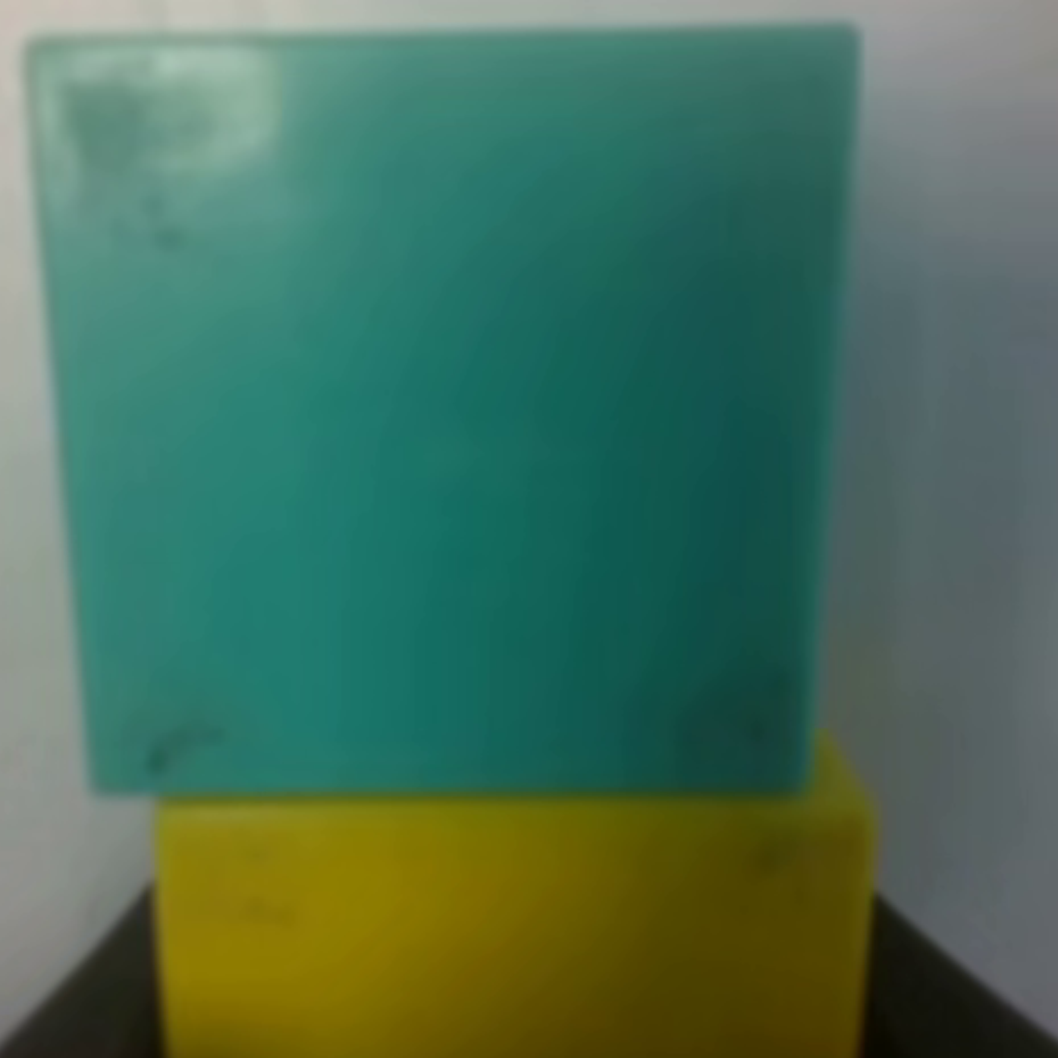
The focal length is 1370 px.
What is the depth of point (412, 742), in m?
0.079
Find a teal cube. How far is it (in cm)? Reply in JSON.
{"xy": [442, 412], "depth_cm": 7.4}
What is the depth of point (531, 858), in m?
0.081
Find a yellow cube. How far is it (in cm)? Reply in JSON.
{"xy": [508, 947], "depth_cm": 8.3}
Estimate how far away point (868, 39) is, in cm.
10.4
